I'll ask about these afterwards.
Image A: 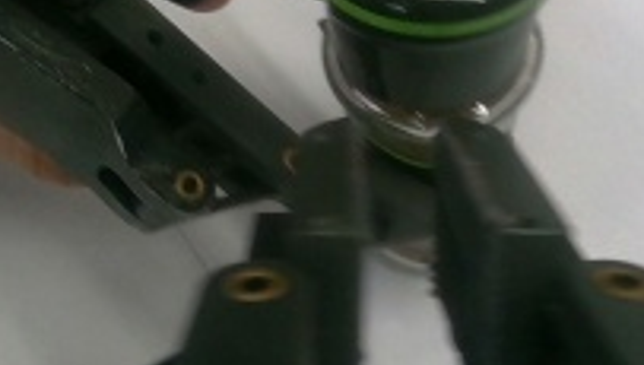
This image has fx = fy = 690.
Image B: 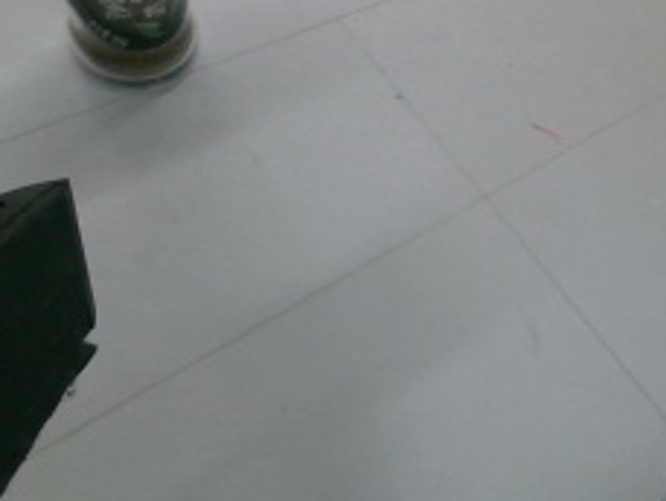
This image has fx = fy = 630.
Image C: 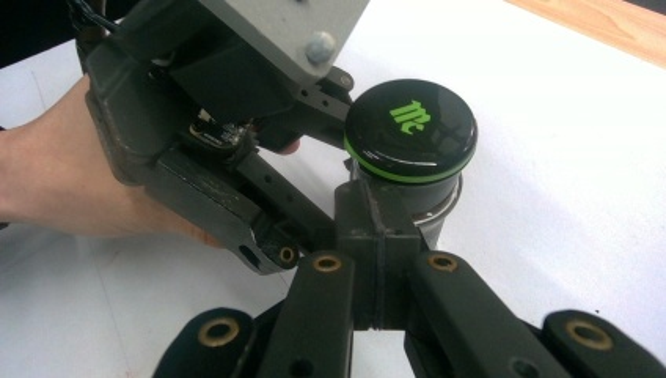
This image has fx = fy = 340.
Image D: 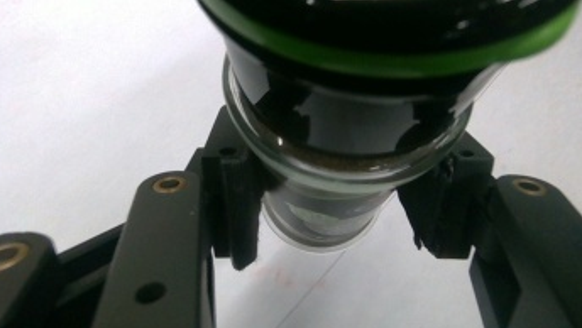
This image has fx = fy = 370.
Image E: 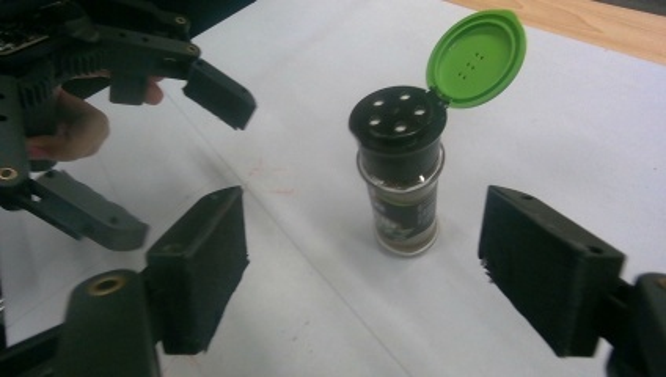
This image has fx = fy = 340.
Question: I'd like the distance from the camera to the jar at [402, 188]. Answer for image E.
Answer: 156 mm

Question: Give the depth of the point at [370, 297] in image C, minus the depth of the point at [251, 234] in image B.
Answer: -103 mm

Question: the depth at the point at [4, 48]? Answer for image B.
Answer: 218 mm

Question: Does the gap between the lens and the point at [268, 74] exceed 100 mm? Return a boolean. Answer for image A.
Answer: true

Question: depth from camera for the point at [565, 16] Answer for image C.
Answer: 322 mm

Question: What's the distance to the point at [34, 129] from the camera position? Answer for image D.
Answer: 207 mm

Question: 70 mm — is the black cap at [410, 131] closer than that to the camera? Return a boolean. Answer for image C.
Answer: false

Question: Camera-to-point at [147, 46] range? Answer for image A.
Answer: 114 mm

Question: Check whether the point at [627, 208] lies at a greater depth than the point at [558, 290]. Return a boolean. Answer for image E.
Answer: true

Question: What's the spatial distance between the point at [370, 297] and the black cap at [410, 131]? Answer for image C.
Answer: 50 mm

